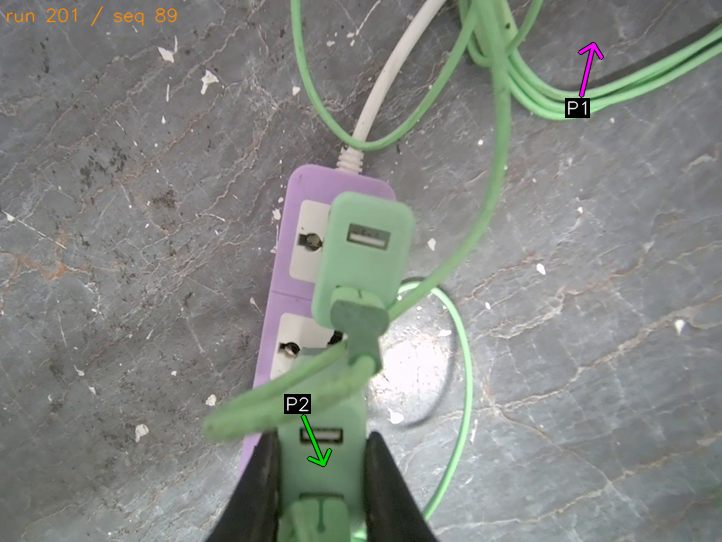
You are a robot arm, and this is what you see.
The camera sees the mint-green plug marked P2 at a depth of 74 mm.
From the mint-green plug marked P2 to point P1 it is 207 mm.
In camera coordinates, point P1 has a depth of 159 mm.
